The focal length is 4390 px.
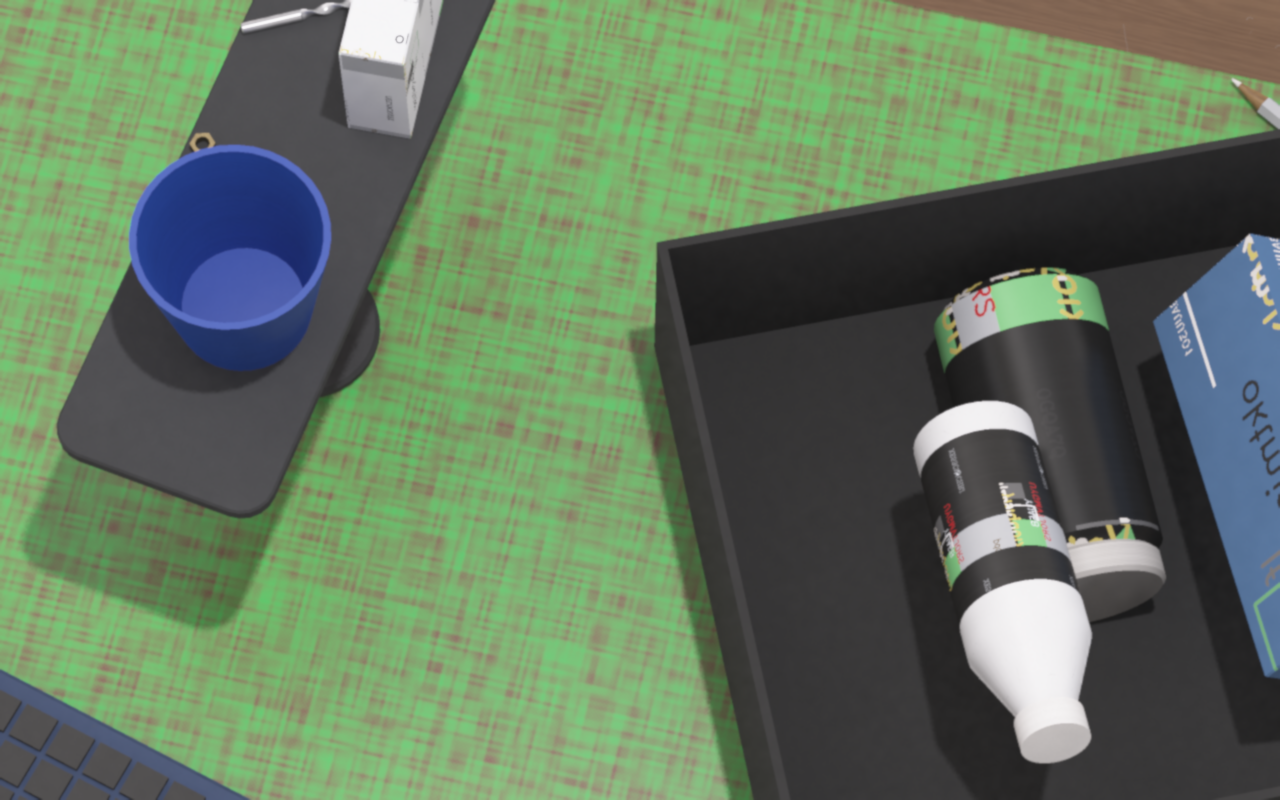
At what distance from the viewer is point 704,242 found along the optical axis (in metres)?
1.93

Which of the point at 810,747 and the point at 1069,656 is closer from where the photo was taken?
the point at 1069,656

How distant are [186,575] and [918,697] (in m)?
0.34

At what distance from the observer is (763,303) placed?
201.2 cm

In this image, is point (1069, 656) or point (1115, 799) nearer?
point (1069, 656)

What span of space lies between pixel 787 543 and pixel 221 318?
296mm

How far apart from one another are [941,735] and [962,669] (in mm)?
33

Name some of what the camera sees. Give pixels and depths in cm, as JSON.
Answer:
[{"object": "bottle", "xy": [1009, 570], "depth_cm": 185.6}, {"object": "jar", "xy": [1074, 417], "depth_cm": 194.7}]

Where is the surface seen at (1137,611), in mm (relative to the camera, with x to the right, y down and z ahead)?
(226, 96, 1994)

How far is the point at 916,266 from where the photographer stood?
2.01 m

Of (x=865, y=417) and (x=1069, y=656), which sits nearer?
(x=1069, y=656)

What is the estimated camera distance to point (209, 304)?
1.88 m

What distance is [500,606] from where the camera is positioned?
2.00 meters

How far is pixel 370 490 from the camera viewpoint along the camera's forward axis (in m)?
2.02

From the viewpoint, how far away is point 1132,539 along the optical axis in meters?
1.94

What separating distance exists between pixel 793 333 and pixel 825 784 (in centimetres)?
21.9

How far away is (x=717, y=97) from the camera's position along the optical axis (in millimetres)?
2093

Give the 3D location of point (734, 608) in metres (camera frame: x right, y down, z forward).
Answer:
(0.041, 0.090, 1.886)
